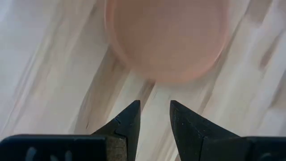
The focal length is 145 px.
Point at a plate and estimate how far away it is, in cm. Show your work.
Location: (167, 40)
Endpoints: (109, 41), (227, 41)
Apparent size = 227 - 109 = 118 px
Real size ≈ 19.8 cm
Depth = focal length × real size / apparent size = 145 × 19.8 / 118 = 24.3 cm
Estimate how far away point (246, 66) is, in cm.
25.9
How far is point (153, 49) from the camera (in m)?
0.226
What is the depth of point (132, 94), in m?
0.224
